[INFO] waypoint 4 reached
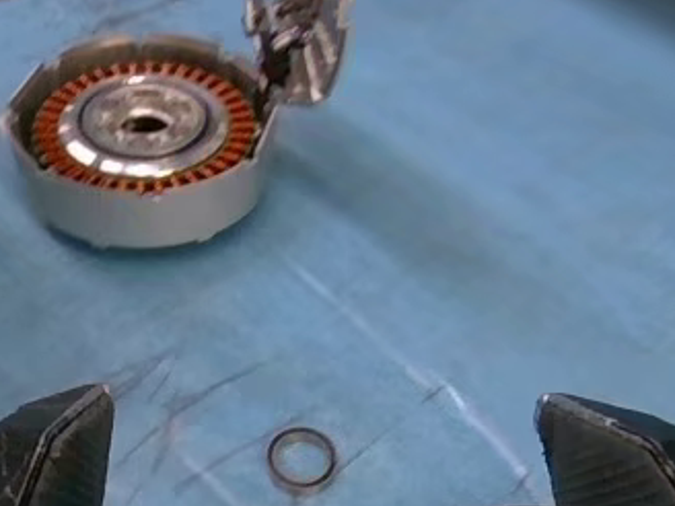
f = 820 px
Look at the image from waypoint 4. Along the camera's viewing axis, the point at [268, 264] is 27.9 cm out.
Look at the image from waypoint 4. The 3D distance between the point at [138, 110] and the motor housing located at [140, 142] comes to 1.8 cm.
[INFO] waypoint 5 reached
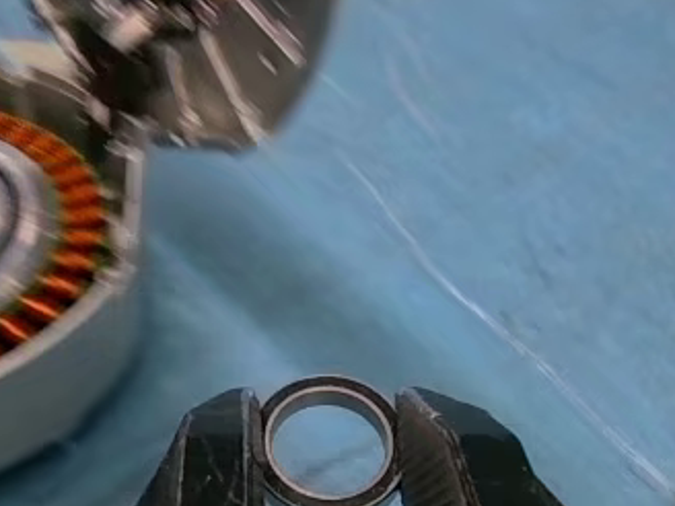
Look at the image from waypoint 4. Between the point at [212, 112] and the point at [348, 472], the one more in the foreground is the point at [348, 472].
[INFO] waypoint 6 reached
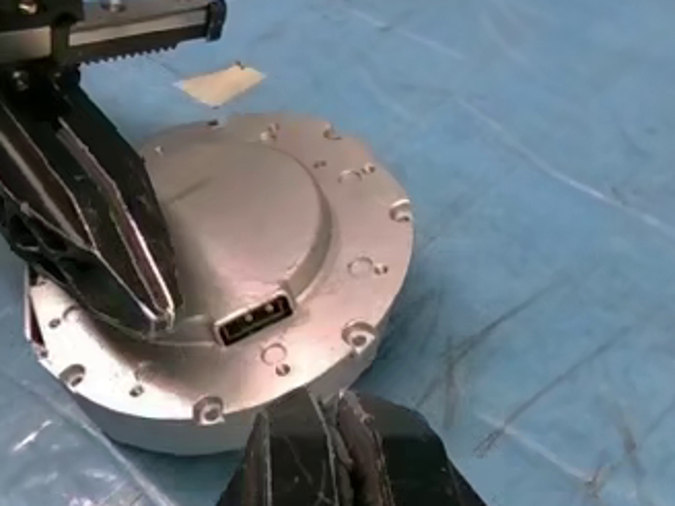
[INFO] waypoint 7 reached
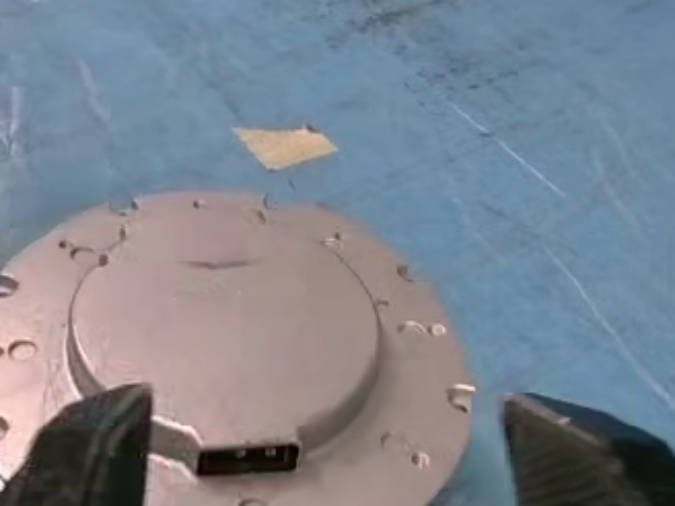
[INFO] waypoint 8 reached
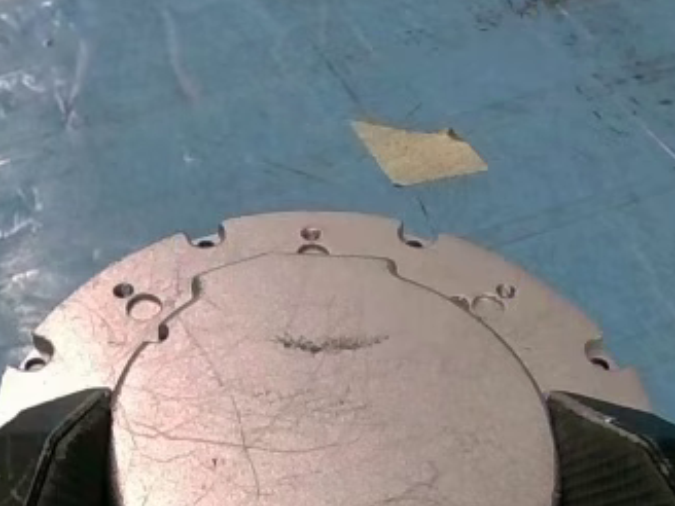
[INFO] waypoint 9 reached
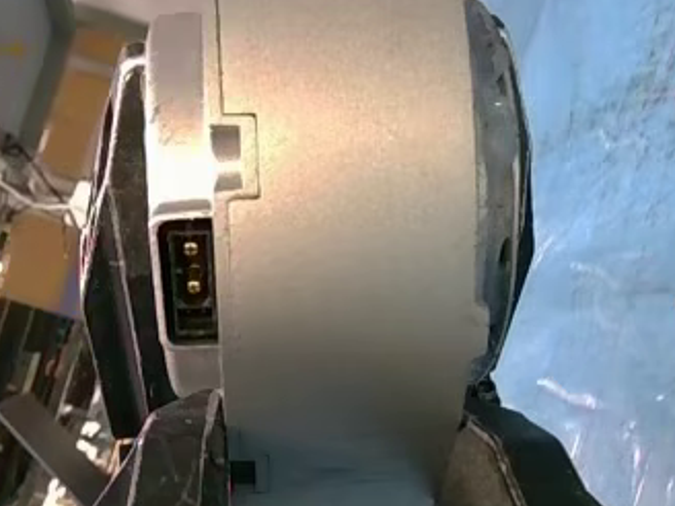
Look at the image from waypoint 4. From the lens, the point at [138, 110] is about 28.4 cm away.
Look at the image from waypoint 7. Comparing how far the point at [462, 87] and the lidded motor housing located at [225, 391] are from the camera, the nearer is the lidded motor housing located at [225, 391].
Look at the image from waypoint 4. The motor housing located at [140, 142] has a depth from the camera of 27.2 cm.
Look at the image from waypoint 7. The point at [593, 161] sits 26.2 cm from the camera.
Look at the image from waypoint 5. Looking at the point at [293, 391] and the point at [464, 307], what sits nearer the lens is the point at [293, 391].
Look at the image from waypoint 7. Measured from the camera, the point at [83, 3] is 33.1 cm away.
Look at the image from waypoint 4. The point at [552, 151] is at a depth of 34.2 cm.
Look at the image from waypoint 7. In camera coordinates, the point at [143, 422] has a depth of 9.2 cm.
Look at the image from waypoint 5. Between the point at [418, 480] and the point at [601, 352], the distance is 9.5 cm.
